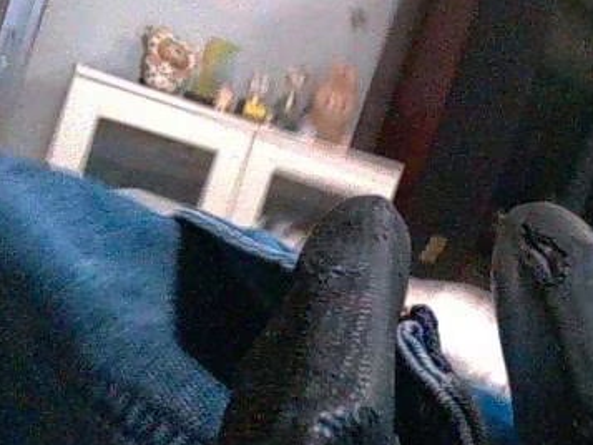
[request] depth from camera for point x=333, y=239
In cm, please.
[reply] 8.1 cm
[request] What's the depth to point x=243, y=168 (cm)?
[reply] 124.4 cm
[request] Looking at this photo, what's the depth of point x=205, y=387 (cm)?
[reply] 10.1 cm
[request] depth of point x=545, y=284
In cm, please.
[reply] 7.2 cm
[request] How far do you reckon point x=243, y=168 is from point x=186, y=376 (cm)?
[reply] 115.0 cm
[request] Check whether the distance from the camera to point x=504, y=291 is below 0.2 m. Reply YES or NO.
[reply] YES
